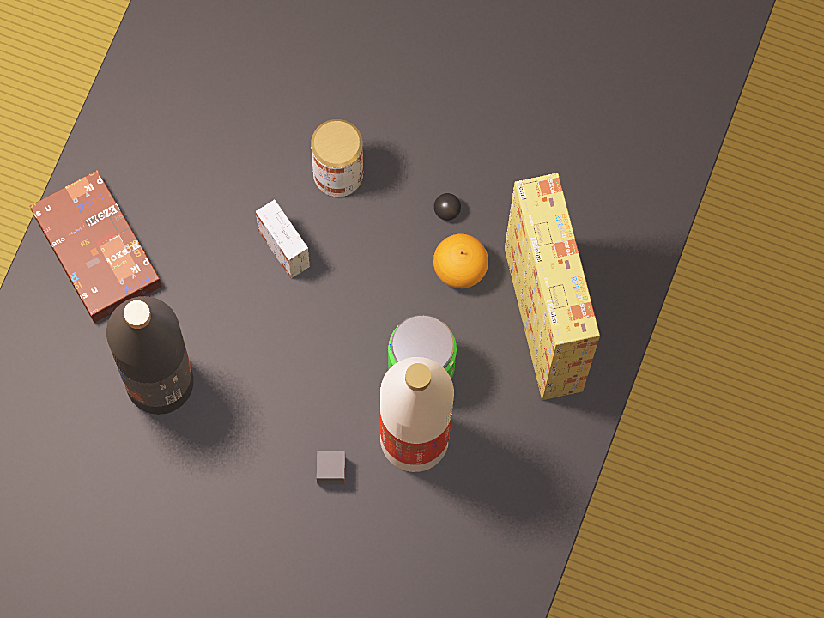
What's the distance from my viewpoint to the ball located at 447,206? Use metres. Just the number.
3.22

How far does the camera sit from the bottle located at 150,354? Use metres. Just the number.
2.93

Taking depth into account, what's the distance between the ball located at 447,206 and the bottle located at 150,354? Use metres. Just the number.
0.49

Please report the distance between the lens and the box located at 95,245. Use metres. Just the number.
3.19

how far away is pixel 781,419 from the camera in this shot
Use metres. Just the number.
4.06

